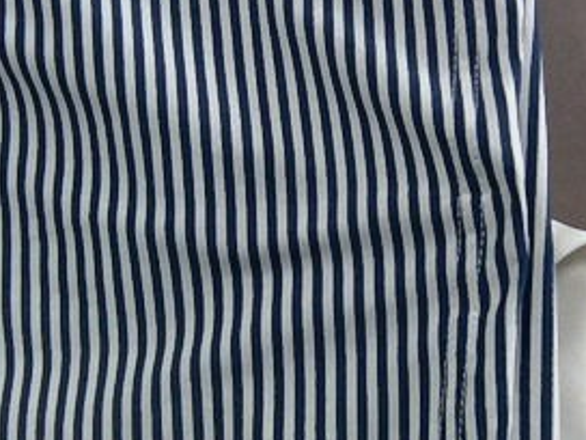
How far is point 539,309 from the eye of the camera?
281mm

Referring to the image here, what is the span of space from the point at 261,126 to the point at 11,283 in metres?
0.094

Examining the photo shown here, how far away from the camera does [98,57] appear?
1.024 feet

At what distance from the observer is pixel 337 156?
30.1cm

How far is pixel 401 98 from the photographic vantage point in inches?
11.64

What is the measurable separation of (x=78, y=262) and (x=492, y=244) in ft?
0.416

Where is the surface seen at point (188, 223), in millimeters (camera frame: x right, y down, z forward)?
(-32, 1, 303)

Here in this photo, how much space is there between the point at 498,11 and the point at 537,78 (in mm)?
23

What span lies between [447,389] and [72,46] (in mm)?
155

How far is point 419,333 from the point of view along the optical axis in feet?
0.947

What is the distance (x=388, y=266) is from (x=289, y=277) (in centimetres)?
3.0

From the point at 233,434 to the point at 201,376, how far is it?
0.020m

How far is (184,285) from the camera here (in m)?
0.305

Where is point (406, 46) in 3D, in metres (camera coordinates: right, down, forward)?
(0.033, -0.051, 0.299)

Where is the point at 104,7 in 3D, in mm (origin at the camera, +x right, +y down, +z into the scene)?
(-59, -66, 317)

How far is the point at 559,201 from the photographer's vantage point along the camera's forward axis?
301mm

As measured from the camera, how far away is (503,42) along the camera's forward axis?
0.963 feet

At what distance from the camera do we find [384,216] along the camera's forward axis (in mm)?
293
